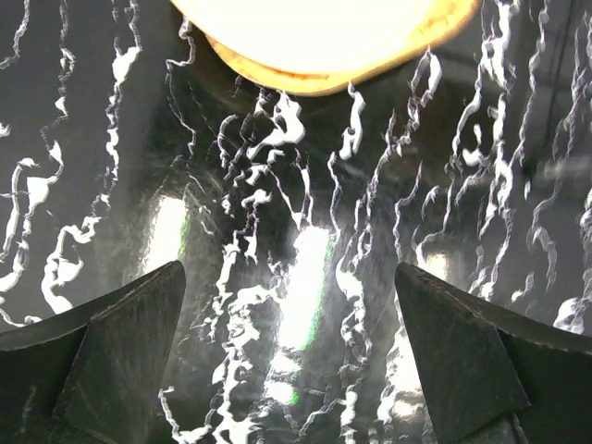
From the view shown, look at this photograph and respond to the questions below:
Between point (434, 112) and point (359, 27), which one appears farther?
point (434, 112)

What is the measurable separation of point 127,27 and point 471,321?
0.954ft

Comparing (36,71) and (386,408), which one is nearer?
(36,71)

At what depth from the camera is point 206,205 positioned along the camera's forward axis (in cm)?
27.6

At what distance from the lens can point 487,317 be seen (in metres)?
0.09

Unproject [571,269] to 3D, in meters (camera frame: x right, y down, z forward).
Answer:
(0.253, 0.041, 0.329)

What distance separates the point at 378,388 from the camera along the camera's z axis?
1.011 feet

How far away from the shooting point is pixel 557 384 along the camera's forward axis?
0.06 metres

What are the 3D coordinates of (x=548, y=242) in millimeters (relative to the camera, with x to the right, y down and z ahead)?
(228, 16, 324)

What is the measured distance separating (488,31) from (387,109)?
0.372 feet

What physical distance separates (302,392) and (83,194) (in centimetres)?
23.1

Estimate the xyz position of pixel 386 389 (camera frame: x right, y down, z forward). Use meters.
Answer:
(0.077, 0.142, 0.309)

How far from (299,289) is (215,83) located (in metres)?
0.17

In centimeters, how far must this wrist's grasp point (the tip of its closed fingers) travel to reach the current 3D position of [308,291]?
14.8

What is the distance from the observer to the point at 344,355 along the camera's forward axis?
0.988 ft

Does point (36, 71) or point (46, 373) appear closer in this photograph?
point (46, 373)

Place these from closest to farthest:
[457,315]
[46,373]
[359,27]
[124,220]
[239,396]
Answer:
[46,373]
[457,315]
[359,27]
[124,220]
[239,396]

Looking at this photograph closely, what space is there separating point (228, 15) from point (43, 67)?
0.14m

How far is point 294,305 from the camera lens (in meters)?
0.29

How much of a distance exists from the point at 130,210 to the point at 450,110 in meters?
0.27

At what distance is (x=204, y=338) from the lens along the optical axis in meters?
0.28

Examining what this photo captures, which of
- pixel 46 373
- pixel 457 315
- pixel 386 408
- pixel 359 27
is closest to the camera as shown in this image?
pixel 46 373

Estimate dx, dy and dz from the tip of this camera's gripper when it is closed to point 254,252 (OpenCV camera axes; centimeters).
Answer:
(-3.2, 0.2, 13.5)

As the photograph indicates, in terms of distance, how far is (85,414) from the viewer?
78 millimetres

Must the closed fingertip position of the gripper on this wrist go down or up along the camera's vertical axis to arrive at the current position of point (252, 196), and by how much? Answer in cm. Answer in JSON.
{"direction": "up", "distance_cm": 4.2}

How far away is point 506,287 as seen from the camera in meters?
0.32

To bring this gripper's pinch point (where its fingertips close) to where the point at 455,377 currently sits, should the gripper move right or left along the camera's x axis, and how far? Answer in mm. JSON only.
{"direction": "right", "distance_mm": 45}
